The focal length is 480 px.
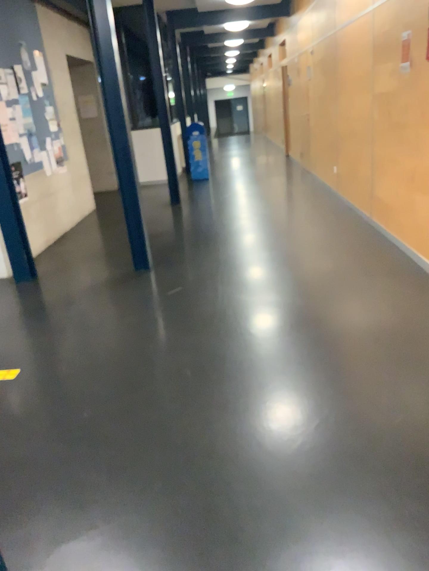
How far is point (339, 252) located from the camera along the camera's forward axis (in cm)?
436

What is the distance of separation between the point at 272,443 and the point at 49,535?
929 mm

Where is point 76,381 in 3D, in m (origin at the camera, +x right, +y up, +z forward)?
(-0.78, -0.58, 2.72)

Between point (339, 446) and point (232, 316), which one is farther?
point (232, 316)

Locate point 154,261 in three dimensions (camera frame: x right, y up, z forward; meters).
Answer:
(-0.58, 0.18, 4.68)

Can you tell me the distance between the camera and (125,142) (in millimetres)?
4137

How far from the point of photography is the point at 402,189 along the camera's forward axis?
4.15 metres

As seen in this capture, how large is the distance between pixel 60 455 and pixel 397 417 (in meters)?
1.50

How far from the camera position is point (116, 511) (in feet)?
5.90

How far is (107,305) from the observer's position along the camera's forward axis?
12.3 ft

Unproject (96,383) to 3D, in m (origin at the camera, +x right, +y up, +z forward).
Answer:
(-0.65, -0.58, 2.67)

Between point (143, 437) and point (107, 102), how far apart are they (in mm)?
2922

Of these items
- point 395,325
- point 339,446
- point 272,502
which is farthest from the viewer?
point 395,325

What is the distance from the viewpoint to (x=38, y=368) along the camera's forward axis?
2.93 metres

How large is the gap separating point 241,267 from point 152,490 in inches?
102

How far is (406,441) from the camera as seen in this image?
1.98 metres

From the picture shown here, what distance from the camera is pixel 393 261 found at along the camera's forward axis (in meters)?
4.03

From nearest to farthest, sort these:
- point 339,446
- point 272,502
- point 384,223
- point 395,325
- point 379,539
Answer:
point 379,539 < point 272,502 < point 339,446 < point 395,325 < point 384,223

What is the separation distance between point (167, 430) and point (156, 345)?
87 cm

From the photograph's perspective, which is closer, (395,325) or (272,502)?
(272,502)

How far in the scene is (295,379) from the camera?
8.22 feet

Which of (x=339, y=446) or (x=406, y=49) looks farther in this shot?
(x=406, y=49)

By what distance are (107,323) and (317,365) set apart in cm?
156
